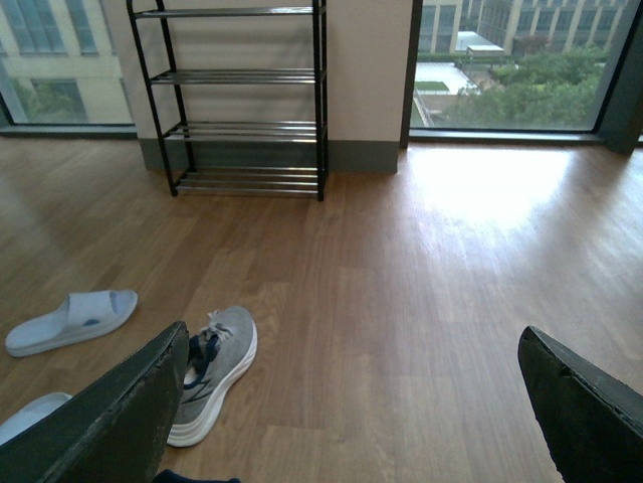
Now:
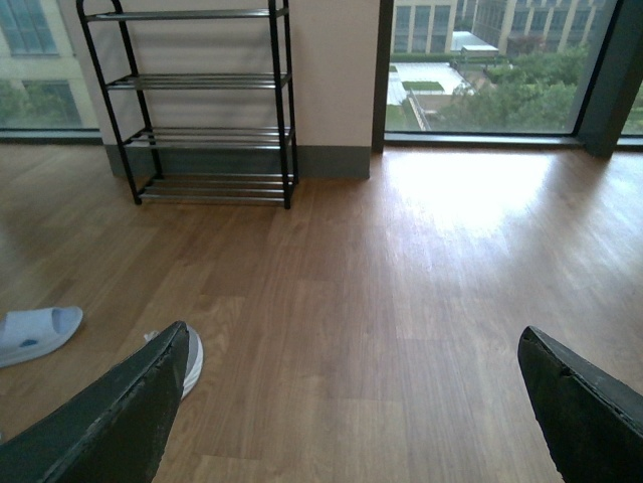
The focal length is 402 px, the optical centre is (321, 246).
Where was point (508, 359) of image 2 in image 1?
hidden
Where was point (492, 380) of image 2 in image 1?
hidden
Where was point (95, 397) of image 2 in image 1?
on the gripper
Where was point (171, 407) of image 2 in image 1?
on the gripper
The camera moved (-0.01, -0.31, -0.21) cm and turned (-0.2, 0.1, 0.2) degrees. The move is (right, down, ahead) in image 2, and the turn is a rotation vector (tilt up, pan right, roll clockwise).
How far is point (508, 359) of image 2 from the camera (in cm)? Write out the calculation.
In image 1: hidden, so can't triangulate
Depth: about 71.6 cm
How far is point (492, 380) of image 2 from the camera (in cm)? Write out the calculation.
In image 1: hidden, so can't triangulate
Depth: about 67.9 cm
